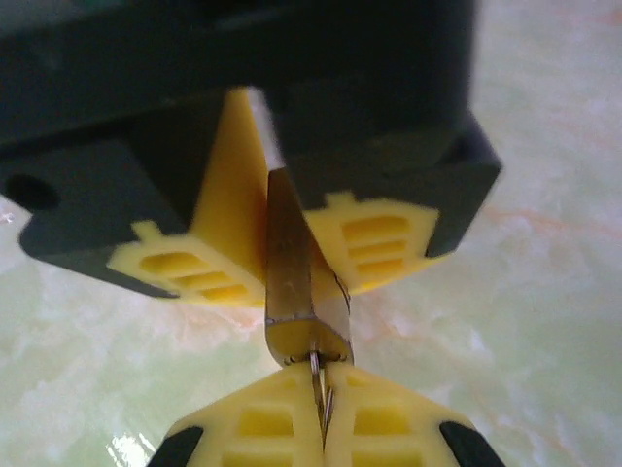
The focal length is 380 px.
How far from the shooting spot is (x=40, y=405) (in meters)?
0.126

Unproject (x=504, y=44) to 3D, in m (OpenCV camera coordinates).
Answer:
(0.091, -0.090, 0.178)

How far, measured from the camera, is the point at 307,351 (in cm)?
8.2

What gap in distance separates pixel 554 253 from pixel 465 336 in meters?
0.043

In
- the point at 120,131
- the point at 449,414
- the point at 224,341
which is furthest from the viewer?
the point at 224,341

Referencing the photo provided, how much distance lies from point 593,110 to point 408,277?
0.350 ft

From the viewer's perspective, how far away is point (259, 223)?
0.263 ft

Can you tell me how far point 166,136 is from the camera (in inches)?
1.92

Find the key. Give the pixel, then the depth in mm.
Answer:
(318, 375), 83 mm

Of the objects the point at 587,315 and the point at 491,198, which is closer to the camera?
the point at 587,315

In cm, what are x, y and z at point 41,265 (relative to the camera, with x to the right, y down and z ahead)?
(-11.2, 1.3, 15.4)

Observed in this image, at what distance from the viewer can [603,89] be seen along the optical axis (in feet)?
0.514

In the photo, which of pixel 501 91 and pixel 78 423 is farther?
pixel 501 91

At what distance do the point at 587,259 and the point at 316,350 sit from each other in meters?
0.101

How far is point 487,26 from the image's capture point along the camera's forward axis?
0.609 feet

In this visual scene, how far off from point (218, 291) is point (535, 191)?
0.394 ft

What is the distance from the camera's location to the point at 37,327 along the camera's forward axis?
0.140m

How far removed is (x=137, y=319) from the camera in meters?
0.136
